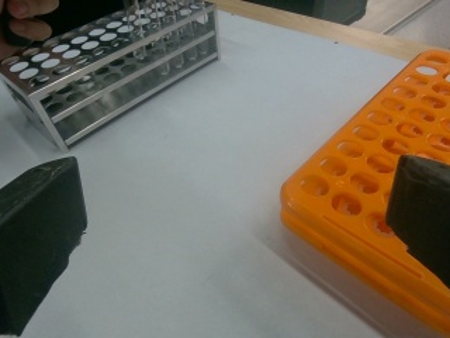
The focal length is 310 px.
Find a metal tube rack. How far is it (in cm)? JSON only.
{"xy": [78, 79], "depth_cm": 32.2}
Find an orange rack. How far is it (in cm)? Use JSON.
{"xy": [436, 116], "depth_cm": 23.3}
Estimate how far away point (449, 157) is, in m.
0.204
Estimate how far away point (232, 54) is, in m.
0.436
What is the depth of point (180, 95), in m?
0.376
